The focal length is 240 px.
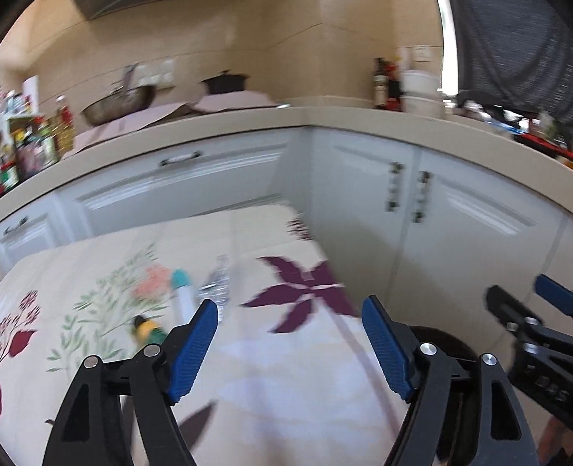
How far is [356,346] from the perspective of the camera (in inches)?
6.82

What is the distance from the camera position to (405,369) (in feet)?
0.203

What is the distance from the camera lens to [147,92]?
1.972 ft

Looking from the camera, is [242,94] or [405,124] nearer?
[405,124]

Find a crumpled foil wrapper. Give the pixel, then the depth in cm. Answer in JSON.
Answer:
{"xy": [218, 284], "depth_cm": 24.9}

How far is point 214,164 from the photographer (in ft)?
2.049

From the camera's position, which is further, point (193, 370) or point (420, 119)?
point (420, 119)

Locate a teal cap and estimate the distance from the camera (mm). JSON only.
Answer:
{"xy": [180, 278], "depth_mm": 244}

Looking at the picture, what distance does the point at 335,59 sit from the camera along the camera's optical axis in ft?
2.283

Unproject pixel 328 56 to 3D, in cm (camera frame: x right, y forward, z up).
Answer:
(15.1, 67.9, 65.6)

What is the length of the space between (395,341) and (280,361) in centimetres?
12.0

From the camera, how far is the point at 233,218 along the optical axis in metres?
0.391

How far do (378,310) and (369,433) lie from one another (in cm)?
10.2

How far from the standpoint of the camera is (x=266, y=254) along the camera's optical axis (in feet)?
0.972

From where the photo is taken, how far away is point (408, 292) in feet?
1.786

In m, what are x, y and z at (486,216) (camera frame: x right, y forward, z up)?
(0.367, 0.315, 0.035)

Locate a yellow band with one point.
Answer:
(146,329)

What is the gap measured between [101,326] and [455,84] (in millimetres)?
1327

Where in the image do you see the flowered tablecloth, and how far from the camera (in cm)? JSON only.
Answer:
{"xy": [286, 386], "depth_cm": 14.7}

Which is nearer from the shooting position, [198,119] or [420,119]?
[420,119]

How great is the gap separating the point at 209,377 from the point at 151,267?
189 millimetres
